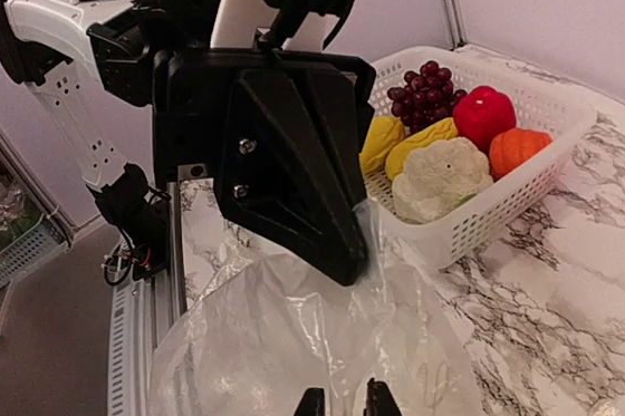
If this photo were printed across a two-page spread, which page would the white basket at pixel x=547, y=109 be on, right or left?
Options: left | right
right
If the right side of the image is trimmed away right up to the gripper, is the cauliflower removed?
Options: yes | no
yes
